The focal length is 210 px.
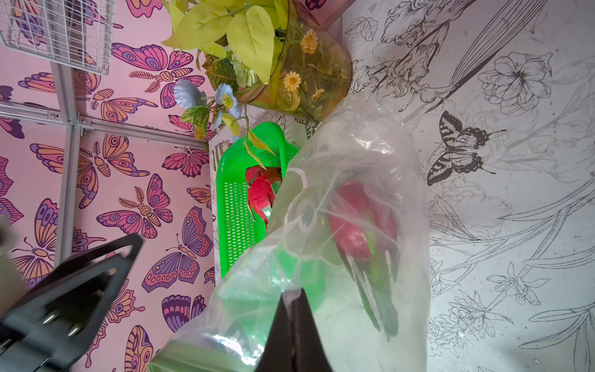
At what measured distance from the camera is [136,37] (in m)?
0.439

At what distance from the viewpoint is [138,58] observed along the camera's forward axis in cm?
48.8

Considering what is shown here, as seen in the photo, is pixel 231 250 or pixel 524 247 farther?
pixel 231 250

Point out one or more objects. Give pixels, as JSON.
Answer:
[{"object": "clear zip-top bag", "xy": [354, 154]}]

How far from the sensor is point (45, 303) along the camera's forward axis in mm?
174

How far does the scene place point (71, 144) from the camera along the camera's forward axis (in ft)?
2.040

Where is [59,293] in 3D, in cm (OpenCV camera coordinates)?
(-20.1, 8.9, 18.0)

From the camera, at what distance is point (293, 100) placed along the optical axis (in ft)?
1.130

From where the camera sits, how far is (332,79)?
0.347 meters

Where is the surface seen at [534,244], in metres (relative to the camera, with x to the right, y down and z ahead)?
(0.249, 0.060, 0.214)

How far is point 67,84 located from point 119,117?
0.203m

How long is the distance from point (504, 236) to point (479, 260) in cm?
3.6

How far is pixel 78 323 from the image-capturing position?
18.8 centimetres

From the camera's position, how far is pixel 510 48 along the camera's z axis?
232mm

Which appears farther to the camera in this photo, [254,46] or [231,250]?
[231,250]

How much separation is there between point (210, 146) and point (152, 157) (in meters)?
0.211

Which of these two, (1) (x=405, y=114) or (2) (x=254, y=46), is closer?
(2) (x=254, y=46)

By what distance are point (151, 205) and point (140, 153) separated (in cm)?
18.4
